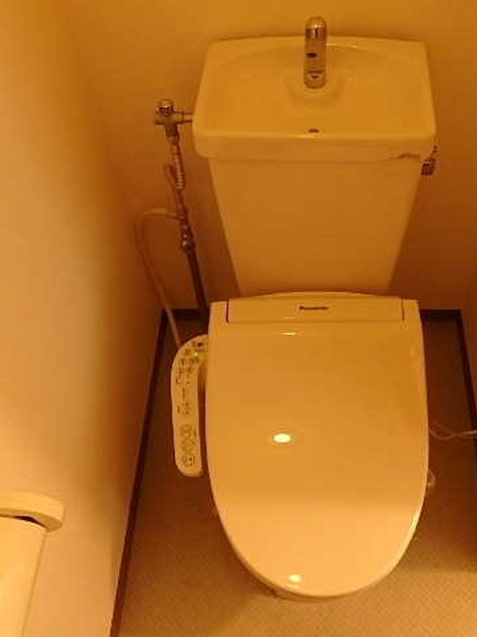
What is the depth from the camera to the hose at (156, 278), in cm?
129.8
